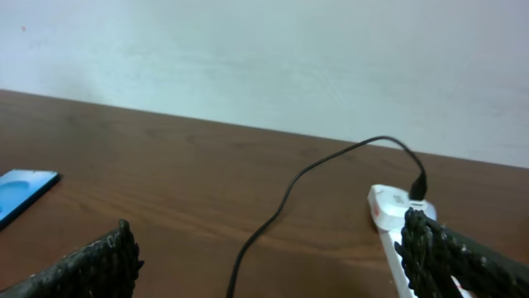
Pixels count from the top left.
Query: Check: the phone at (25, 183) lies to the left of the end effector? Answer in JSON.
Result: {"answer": true}
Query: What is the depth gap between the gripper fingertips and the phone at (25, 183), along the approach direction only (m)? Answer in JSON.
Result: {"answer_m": 0.248}
